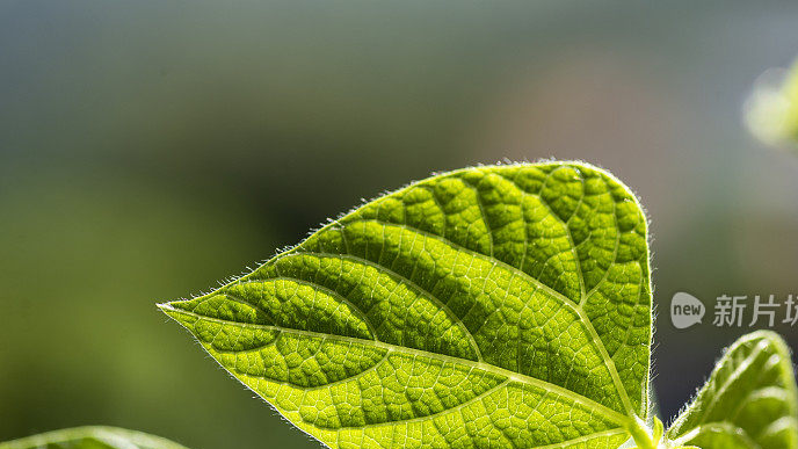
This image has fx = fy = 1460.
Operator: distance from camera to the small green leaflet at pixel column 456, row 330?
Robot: roughly 0.162 m
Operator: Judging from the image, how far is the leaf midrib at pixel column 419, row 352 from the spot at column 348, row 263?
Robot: roughly 0.014 m
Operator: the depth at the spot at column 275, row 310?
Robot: roughly 0.155 m
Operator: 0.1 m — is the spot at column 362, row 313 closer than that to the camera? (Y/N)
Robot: N
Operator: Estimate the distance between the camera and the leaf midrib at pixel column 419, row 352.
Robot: roughly 0.162 m
